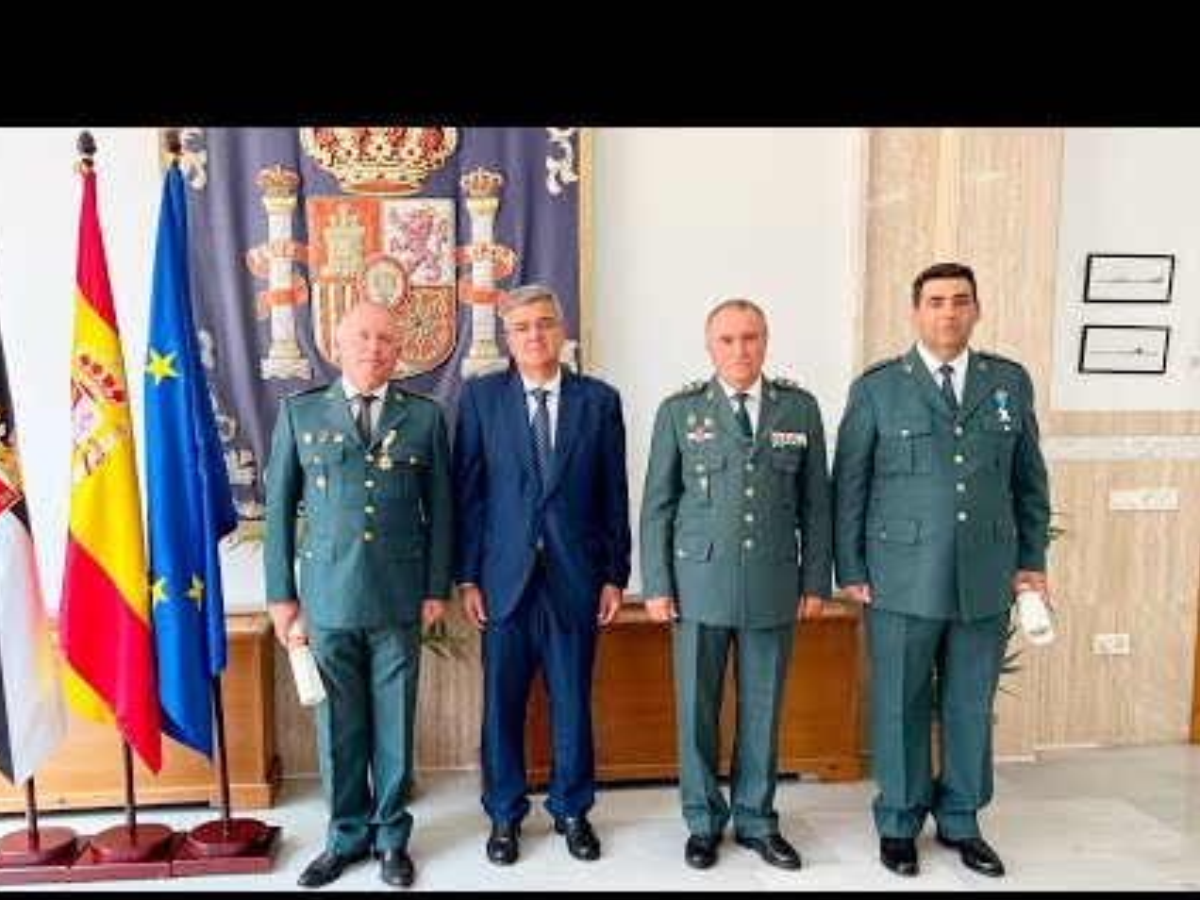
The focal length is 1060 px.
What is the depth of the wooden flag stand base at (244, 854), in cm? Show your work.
Opposite edges: (174, 849), (279, 846)
Real size ≈ 29.9 cm
Size in pixels = sqrt((279 - 174)^2 + (849 - 846)^2) = 105 px
Depth = focal length * real size / size in pixels = 1060 * 29.9 / 105 = 301.8 cm
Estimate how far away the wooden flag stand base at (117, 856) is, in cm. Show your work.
Opposite edges: (70, 866), (172, 860)
Real size ≈ 28.7 cm
Size in pixels = sqrt((172 - 70)^2 + (866 - 860)^2) = 102 px
Depth = focal length * real size / size in pixels = 1060 * 28.7 / 102 = 298.3 cm
